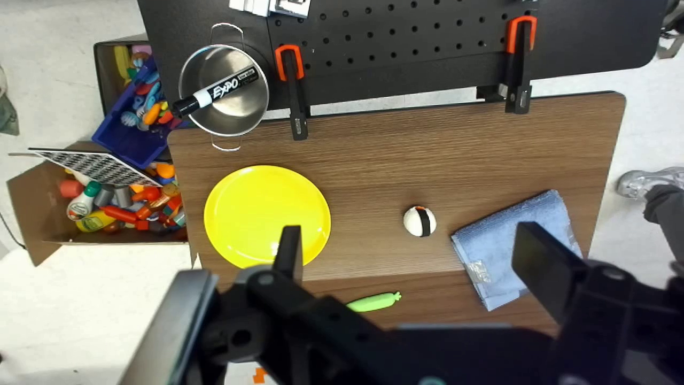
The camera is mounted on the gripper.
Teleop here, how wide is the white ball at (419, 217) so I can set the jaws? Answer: My estimate is 0.047 meters.
